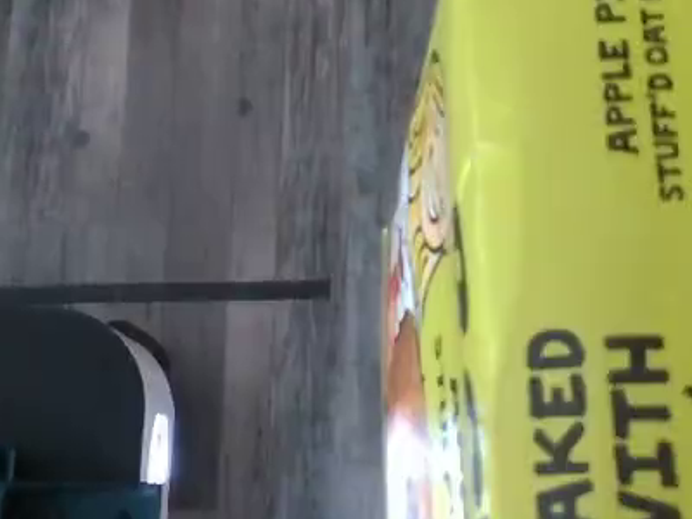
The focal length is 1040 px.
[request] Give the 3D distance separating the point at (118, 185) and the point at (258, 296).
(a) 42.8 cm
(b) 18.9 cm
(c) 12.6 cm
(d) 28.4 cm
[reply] (b)
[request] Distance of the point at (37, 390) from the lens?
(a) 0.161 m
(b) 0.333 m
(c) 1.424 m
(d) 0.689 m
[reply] (d)
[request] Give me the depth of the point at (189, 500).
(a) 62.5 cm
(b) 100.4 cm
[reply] (b)
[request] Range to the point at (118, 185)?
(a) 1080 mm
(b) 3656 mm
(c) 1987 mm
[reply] (a)
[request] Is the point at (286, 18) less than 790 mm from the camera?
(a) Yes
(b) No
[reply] (b)
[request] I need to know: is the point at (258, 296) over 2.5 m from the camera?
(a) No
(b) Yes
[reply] (a)
